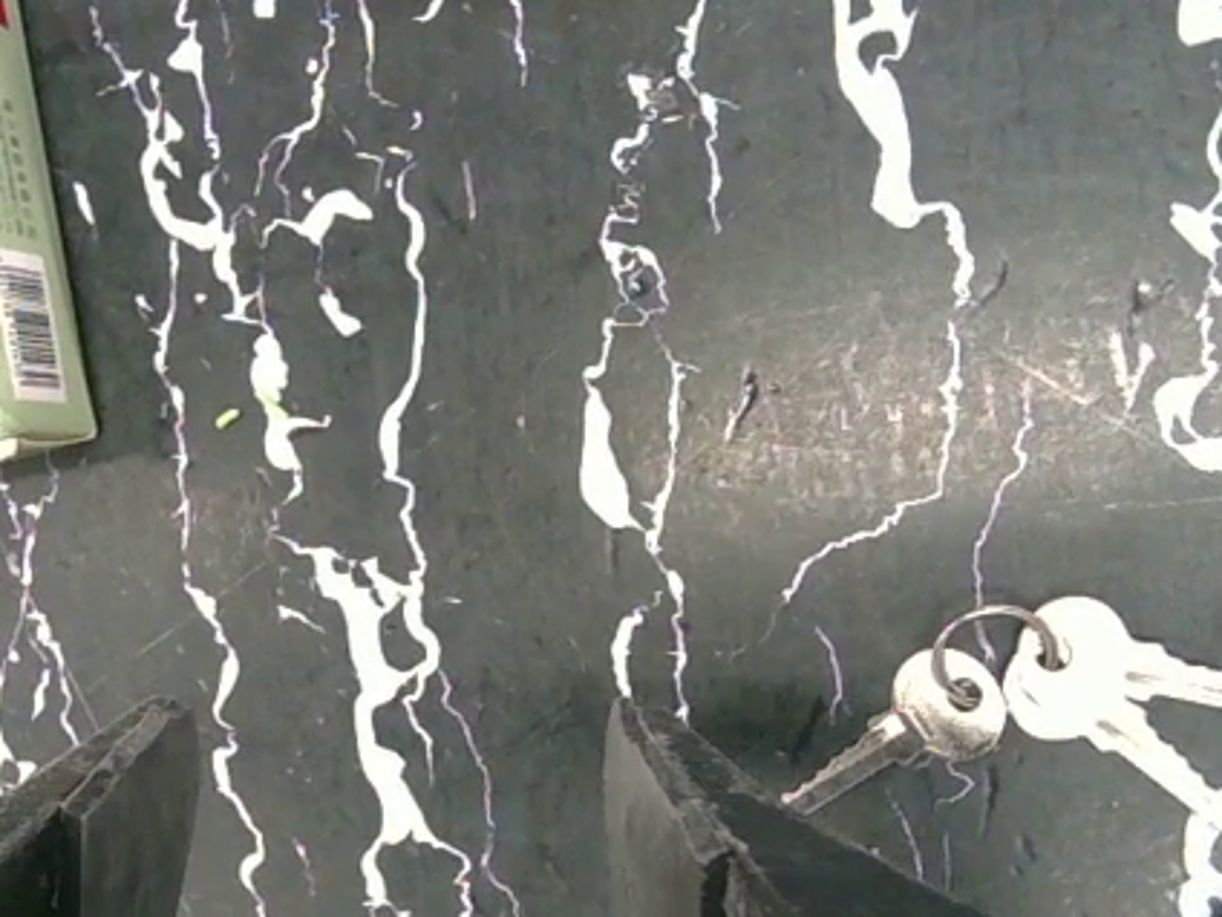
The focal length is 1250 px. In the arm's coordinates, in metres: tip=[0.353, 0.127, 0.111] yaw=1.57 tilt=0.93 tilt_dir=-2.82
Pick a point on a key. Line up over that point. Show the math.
Key: at (926, 728)
Where the gripper would land: (611, 665)
Offset right in the picture ~ 0.057 m
Offset up in the picture ~ -0.010 m
Picture right, in the arm's axes = (cos(yaw), sin(yaw)) = (cos(1.57), sin(1.57)) = (0.001, 1.000)
Picture up, in the arm's axes = (-sin(yaw), cos(yaw)) = (-1.000, 0.001)
Move = offset right * picture right + offset up * picture up = 0.057 * (0.001, 1.000) + (-0.010) * (-1.000, 0.001) = (0.010, 0.057) m
Target = tip + move = (0.353, 0.127) + (0.010, 0.057) = (0.363, 0.184) m
Length of the move = sqrt(0.010**2 + 0.057**2) = 0.058 m
Lined up to begin with (within 0.02 m)? 0.058 >= 0.02, so no
